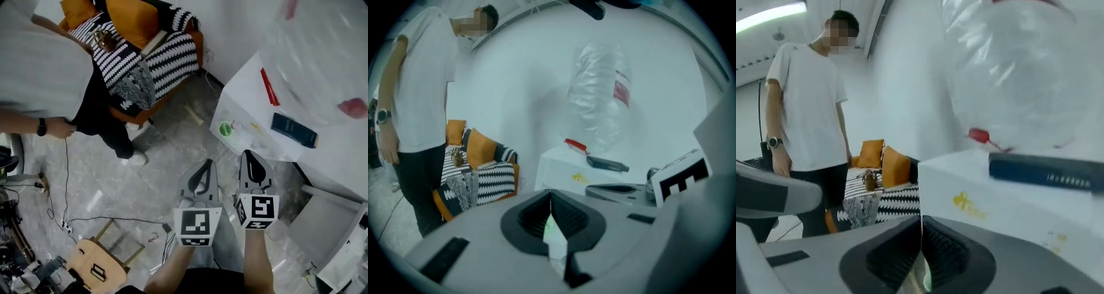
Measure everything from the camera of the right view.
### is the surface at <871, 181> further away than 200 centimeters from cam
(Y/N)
N

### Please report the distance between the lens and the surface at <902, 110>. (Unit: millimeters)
1163 millimeters

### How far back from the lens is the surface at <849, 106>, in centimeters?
218.7 centimeters

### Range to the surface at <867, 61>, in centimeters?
240.8 centimeters

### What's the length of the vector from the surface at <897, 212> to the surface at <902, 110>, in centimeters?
88.1 centimeters

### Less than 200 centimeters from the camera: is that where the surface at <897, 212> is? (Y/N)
Y

